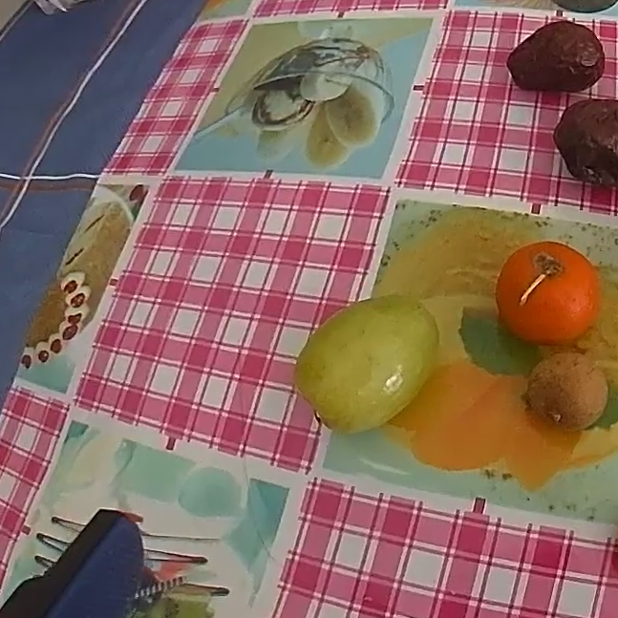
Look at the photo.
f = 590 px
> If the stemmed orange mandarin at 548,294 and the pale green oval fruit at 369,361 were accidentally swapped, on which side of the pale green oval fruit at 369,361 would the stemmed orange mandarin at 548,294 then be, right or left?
left
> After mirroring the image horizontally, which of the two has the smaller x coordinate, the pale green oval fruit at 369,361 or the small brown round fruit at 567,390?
the small brown round fruit
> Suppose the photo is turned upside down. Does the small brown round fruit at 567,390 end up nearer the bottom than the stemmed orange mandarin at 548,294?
no
